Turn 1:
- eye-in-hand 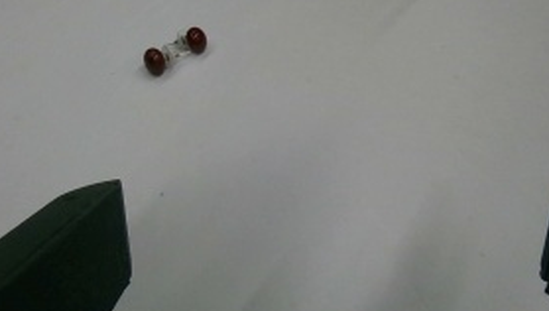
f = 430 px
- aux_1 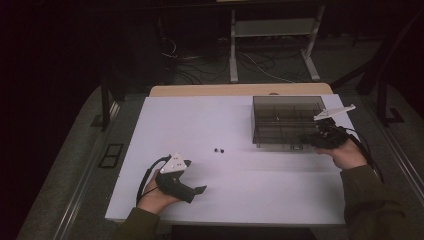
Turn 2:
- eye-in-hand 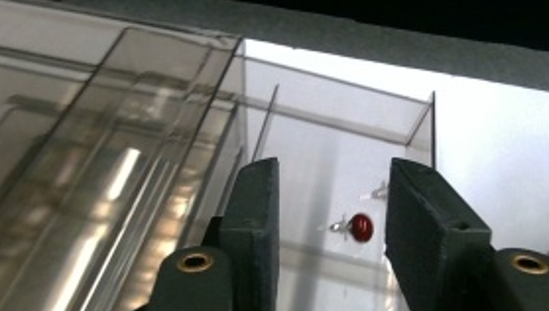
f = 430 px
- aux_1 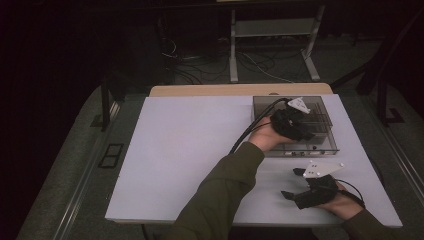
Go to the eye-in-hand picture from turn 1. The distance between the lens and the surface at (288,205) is 6.0 inches.
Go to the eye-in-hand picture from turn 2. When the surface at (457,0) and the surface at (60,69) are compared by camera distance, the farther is the surface at (457,0).
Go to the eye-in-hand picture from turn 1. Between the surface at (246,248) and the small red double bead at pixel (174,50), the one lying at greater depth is the small red double bead at pixel (174,50).
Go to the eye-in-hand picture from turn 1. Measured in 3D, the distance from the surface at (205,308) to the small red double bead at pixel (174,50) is 4.8 inches.
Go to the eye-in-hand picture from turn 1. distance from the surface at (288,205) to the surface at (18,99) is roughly 4.9 inches
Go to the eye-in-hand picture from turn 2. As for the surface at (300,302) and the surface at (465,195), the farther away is the surface at (465,195).
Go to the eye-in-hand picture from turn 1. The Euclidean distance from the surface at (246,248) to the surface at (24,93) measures 4.8 inches.
